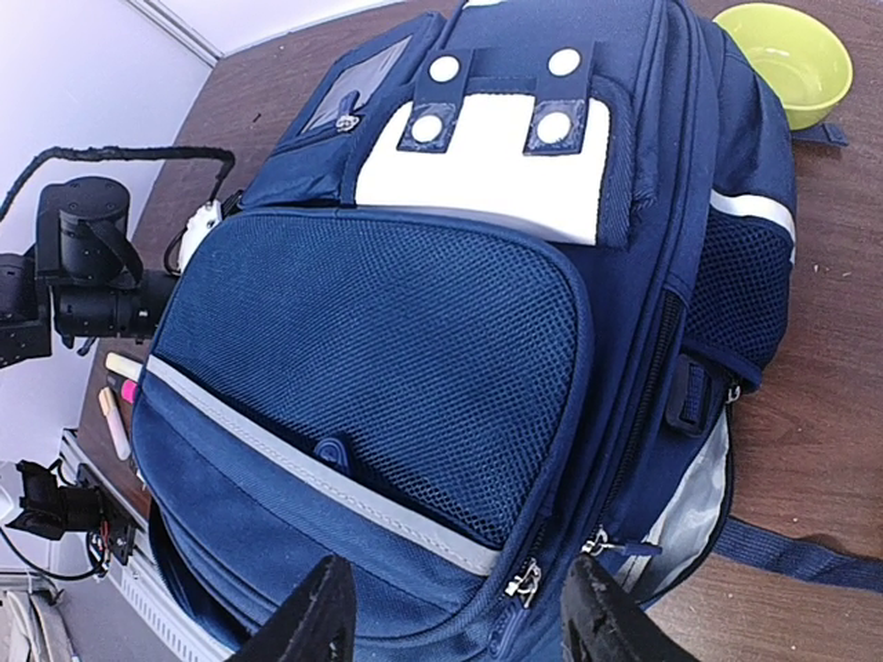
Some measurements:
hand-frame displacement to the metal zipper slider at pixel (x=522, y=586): Right: 21 mm, down: 36 mm, forward: 22 mm.
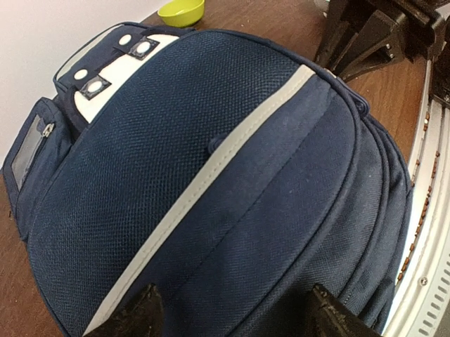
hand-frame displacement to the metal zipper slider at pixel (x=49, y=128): Left: 169 mm, up: 56 mm, forward: 109 mm.
